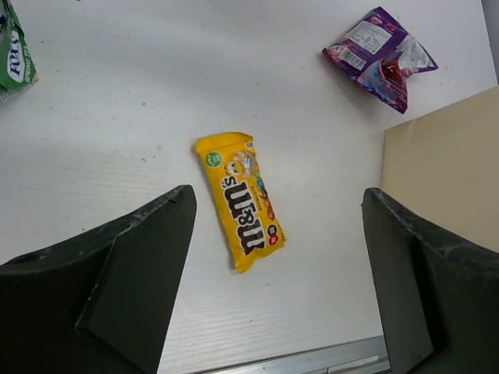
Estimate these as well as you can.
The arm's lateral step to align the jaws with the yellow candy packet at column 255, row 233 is 3.0 cm left.
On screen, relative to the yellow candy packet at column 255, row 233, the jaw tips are higher.
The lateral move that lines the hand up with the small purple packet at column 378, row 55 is 12.3 cm right.
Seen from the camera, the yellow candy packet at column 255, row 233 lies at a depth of 36.1 cm.
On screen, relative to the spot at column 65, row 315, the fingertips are higher.
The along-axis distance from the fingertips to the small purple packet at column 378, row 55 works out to 33.7 cm.
